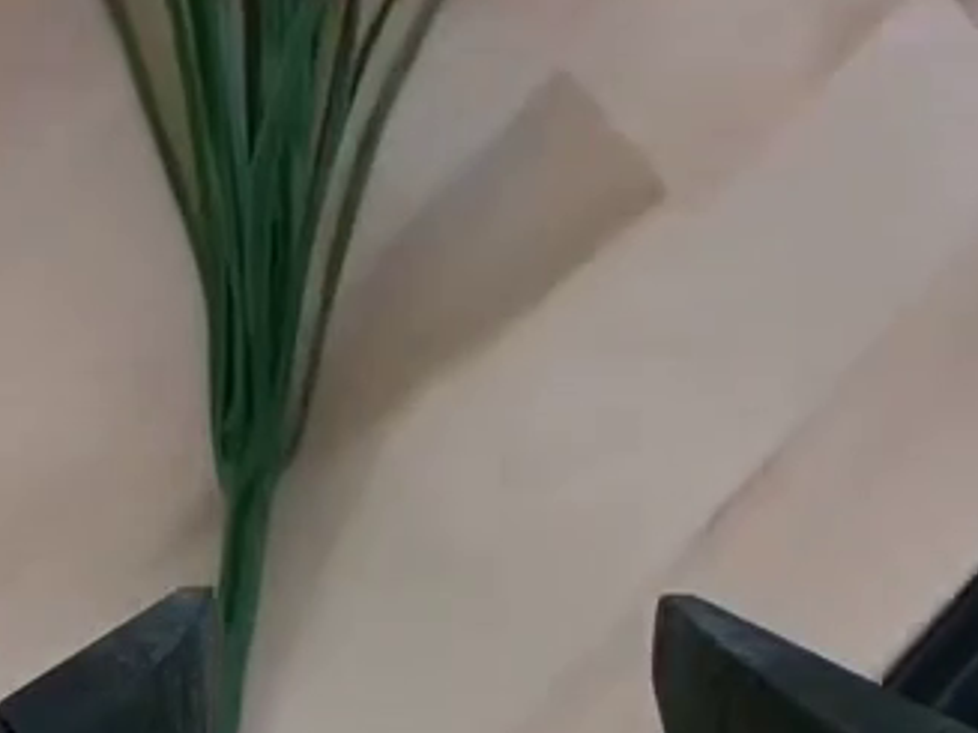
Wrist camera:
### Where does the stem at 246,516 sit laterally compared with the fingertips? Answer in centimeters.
3.1 to the left

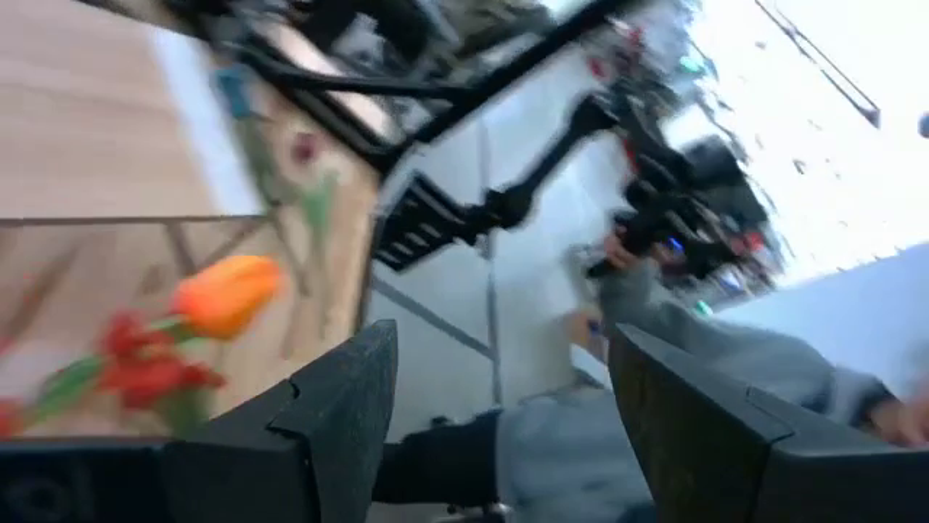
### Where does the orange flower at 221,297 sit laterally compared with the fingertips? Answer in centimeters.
11.8 to the left

